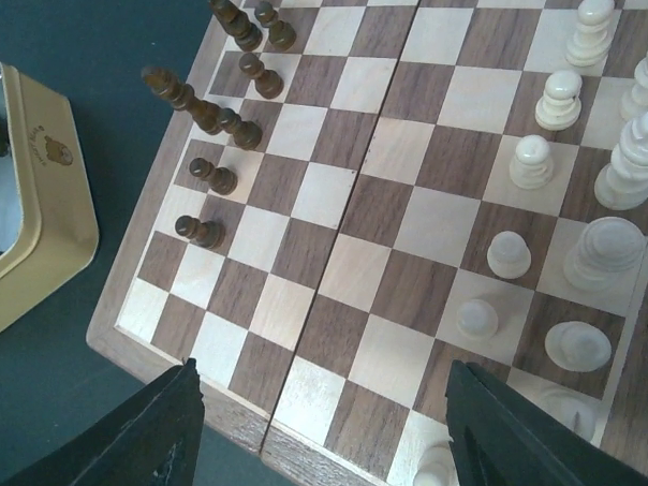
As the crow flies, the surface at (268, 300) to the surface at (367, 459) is 0.084 metres.
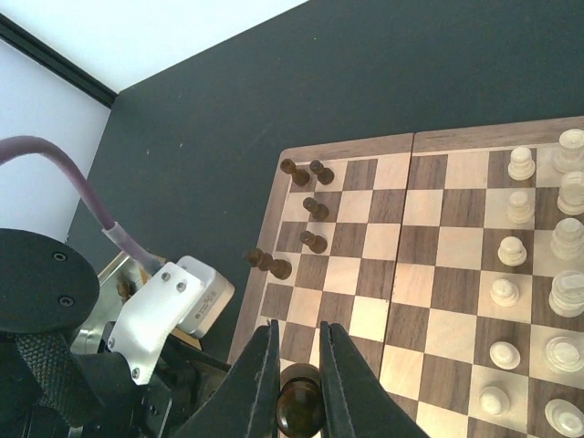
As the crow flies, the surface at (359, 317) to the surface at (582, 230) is 0.151 metres.
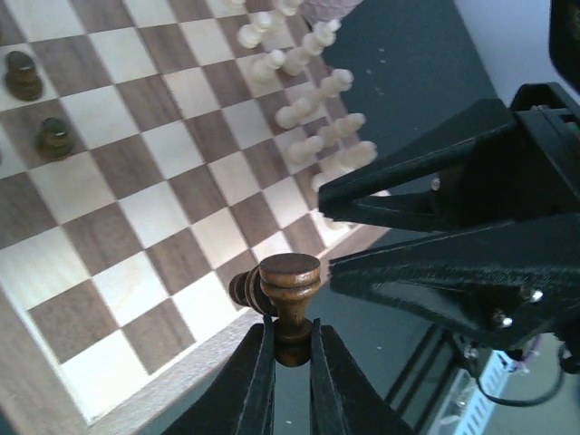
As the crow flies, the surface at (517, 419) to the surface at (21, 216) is 0.536 metres.
